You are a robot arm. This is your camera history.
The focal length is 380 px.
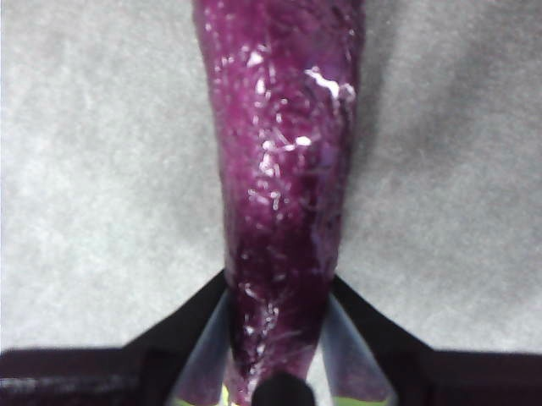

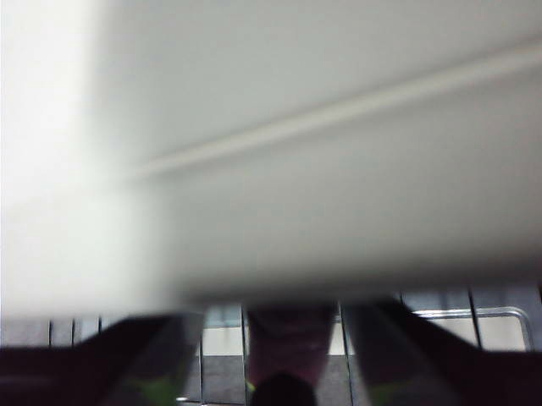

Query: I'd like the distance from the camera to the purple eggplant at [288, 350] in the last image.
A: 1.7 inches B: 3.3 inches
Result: B
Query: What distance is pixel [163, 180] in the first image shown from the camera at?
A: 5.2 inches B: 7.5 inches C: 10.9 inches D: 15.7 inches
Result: A
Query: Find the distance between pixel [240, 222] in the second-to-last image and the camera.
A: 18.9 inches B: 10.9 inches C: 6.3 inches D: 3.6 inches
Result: D
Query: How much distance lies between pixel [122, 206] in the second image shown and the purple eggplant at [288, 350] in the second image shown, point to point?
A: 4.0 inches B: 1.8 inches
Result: B
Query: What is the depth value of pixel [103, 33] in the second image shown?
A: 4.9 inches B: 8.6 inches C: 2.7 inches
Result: C
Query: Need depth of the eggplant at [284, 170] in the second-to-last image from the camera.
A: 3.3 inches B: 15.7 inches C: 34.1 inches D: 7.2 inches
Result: A
